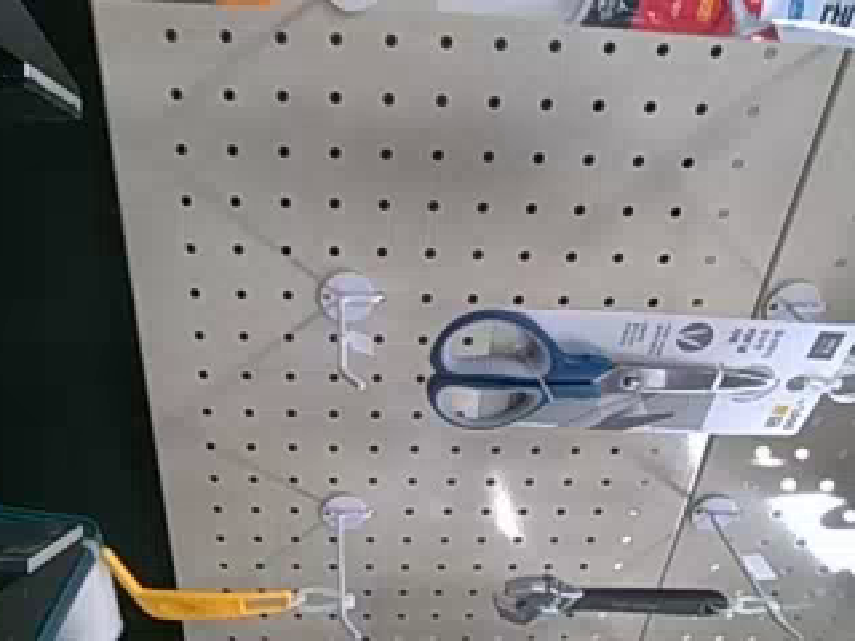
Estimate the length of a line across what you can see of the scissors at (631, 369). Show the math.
True size ≈ 16.1 cm
Edge pixels: (434, 369), (754, 369)
Size in pixels = 754 - 434 = 320 px
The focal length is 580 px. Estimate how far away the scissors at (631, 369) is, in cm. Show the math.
Distance from the camera = focal length × true size / size in pixels = 580 × 16.1 / 320 = 29.2 cm
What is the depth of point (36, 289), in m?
0.373
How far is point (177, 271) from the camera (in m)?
0.356
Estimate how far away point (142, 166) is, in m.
0.329
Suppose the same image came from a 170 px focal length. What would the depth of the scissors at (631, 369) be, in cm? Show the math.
Distance from the camera = focal length × true size / size in pixels = 170 × 16.1 / 320 = 8.6 cm
